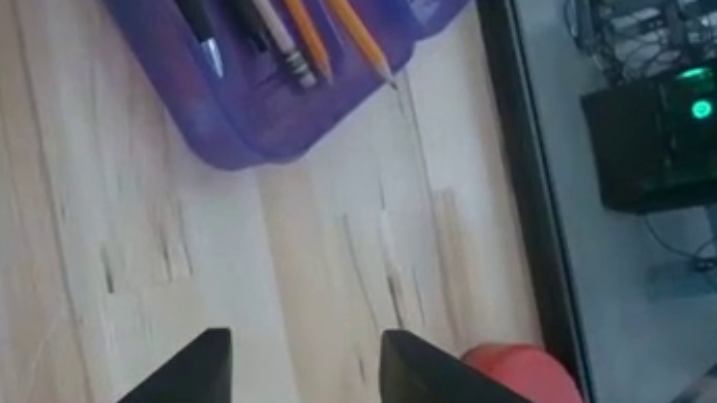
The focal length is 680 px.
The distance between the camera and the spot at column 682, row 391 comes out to 3.0 meters.
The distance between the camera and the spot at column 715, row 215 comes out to 2.9 meters.
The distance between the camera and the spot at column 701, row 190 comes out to 2.6 meters.
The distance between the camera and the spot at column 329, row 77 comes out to 0.3 meters.
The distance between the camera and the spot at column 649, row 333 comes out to 2.8 meters.
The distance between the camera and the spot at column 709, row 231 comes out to 3.0 meters.
